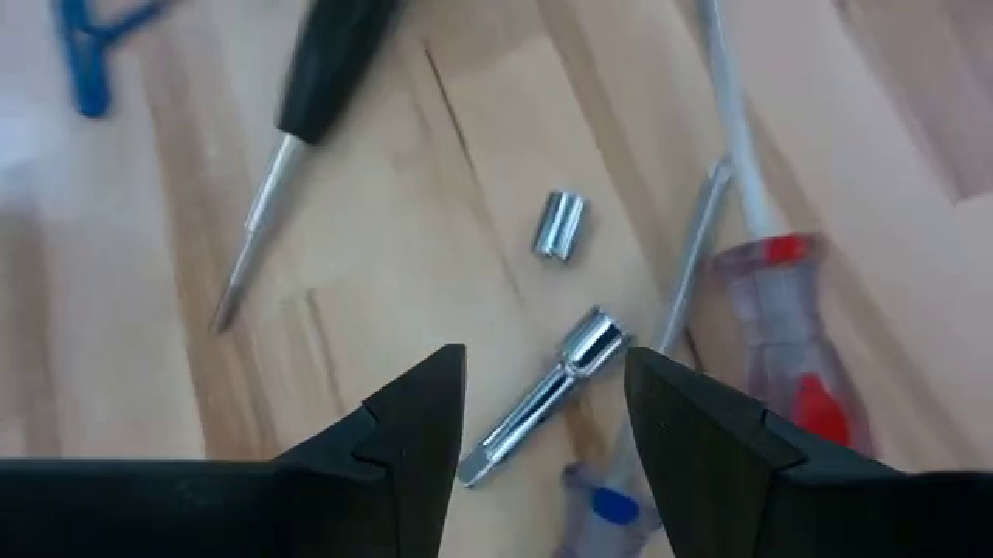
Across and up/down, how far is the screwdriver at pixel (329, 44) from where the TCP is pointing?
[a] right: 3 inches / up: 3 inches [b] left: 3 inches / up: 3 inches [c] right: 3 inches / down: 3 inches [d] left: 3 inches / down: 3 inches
[b] left: 3 inches / up: 3 inches
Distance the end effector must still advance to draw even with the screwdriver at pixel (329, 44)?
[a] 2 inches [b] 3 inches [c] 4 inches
[c] 4 inches
